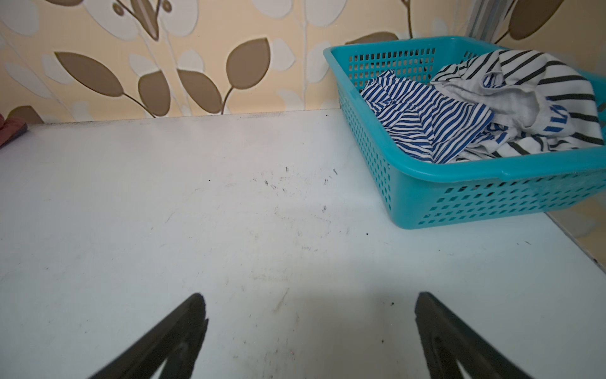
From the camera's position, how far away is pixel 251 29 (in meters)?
0.392

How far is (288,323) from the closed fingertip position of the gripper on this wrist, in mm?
94

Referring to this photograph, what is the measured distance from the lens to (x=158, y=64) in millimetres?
426

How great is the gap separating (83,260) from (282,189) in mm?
219

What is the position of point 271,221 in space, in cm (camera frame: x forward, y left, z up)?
(24.2, 4.3, -3.9)

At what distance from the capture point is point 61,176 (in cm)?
32.6

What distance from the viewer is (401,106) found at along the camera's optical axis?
33.9cm

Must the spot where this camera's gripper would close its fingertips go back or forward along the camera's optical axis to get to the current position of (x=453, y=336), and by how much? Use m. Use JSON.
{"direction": "back", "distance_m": 0.024}

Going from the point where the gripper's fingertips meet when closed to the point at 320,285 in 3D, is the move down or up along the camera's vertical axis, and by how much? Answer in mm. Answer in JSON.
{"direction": "down", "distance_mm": 34}

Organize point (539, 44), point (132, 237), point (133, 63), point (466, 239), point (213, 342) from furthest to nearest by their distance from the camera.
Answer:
point (133, 63) > point (539, 44) > point (132, 237) > point (466, 239) > point (213, 342)

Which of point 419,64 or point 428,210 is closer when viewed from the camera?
point 428,210

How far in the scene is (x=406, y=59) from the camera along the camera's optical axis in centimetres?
39.8

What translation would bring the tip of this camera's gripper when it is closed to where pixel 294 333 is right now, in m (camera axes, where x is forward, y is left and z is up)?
(0.071, 0.011, -0.058)

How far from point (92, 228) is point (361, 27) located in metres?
0.498

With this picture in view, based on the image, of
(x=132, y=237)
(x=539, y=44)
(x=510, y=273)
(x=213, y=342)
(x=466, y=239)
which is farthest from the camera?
(x=539, y=44)

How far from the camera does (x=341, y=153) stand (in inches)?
12.85

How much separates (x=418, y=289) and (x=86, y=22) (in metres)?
0.650

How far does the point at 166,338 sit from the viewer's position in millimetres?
69

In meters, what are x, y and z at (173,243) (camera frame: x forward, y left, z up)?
(0.229, 0.148, -0.059)

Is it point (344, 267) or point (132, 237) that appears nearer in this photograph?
point (344, 267)

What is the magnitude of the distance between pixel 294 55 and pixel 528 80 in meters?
0.358

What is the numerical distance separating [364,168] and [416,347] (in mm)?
195

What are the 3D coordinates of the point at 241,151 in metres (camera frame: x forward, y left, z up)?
(0.346, 0.111, 0.051)

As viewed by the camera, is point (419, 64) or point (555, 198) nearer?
point (555, 198)

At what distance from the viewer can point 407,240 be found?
0.213 metres

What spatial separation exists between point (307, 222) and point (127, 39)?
48.1 centimetres

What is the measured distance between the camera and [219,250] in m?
0.219
